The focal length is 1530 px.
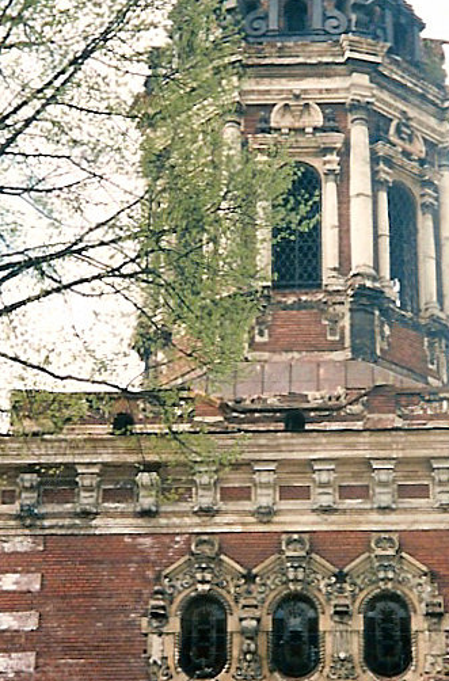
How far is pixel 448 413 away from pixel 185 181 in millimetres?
7238

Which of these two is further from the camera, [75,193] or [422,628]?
[422,628]

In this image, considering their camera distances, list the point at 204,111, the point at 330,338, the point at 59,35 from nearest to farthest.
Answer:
the point at 59,35 < the point at 204,111 < the point at 330,338

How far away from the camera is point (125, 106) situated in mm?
18996

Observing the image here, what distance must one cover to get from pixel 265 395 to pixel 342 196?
4477 mm

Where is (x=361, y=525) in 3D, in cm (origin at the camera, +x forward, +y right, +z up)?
(2376, 215, -290)

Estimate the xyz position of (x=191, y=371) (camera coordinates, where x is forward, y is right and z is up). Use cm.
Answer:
(2583, -55, -52)

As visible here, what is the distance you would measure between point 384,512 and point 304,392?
2.92 m

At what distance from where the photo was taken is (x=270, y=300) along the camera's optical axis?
26797 millimetres

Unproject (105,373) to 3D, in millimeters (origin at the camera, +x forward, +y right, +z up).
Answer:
(18918, -1472, -414)

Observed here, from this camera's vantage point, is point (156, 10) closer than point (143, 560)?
Yes

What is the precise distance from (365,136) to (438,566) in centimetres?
877

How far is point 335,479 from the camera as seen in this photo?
23928 mm

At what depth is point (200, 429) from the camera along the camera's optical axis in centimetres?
2335

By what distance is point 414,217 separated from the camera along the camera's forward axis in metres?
29.2

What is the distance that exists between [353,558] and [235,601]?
6.41ft

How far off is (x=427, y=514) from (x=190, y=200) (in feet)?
24.1

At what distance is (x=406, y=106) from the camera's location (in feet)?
96.6

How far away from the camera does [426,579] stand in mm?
23268

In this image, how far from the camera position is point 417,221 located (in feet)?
95.3

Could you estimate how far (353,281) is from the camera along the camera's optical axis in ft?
87.8

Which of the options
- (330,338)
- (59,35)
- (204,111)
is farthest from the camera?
(330,338)

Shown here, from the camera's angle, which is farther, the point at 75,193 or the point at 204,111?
the point at 204,111
